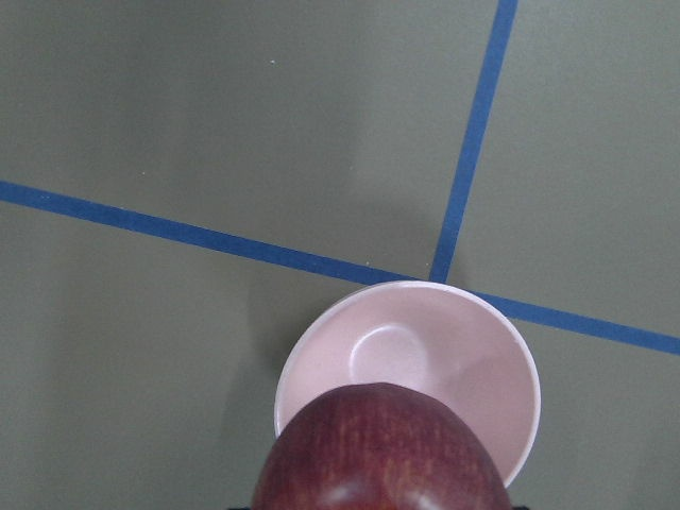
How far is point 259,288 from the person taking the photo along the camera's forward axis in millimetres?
269

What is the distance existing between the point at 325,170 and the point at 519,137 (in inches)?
4.16

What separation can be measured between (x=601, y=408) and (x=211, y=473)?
0.765 feet

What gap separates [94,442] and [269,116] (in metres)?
0.21

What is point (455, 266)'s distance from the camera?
0.28m

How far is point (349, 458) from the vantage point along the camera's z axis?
140 millimetres

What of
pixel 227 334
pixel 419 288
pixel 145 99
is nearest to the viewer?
pixel 419 288

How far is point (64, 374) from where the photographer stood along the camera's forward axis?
270 millimetres

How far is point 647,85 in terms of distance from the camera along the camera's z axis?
265 millimetres

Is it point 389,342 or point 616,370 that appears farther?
point 616,370

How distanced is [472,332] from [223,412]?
14.5cm

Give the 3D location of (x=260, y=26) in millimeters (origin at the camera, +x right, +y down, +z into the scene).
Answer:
(-40, -116, 248)

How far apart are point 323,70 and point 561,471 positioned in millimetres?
271

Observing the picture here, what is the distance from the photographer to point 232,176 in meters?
0.26

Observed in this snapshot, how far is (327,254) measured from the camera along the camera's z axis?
0.882 feet

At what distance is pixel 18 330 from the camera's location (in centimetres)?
26.5

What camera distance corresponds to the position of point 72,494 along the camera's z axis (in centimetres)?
28.1

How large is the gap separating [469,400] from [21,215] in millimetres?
254

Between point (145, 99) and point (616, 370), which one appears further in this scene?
point (616, 370)

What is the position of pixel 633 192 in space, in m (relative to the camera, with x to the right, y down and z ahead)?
(0.164, -0.036, 0.275)

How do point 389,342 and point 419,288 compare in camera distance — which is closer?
point 419,288

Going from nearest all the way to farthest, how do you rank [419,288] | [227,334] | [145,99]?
[419,288] → [145,99] → [227,334]

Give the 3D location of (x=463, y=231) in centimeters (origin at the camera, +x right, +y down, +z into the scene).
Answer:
(6.8, -1.4, 27.2)
